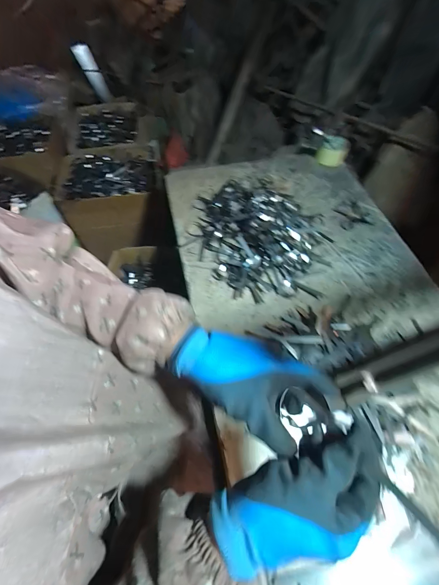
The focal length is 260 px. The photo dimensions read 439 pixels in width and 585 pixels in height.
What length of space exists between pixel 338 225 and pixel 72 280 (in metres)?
0.648

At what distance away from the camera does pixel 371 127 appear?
143.8 cm

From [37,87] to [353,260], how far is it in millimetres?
1812

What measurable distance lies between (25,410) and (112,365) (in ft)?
0.277

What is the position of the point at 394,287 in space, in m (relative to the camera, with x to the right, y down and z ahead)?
(0.392, -0.011, 0.582)

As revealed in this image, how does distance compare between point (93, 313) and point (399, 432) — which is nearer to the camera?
point (93, 313)

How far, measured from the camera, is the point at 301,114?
5.640ft

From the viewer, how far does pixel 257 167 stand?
795 millimetres

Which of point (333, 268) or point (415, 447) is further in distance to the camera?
point (333, 268)

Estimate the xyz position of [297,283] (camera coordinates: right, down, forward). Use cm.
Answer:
(17.7, -2.0, 58.3)

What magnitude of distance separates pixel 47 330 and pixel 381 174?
1708 millimetres

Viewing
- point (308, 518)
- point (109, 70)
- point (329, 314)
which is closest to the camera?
point (308, 518)

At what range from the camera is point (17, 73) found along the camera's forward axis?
137.8cm

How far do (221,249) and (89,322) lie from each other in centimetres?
40.5

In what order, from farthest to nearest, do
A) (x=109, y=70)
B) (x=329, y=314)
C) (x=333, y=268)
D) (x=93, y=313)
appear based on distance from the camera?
(x=109, y=70) > (x=333, y=268) > (x=329, y=314) > (x=93, y=313)

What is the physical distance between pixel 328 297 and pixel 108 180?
0.944m

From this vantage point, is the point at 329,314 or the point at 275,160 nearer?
the point at 329,314

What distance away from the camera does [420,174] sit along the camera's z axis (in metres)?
1.305

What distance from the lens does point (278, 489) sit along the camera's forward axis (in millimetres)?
203

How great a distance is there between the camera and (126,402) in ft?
0.896

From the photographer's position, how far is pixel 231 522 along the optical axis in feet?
0.652

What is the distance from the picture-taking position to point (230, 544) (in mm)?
191

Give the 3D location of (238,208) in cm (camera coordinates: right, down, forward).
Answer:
(4.8, -21.0, 64.9)
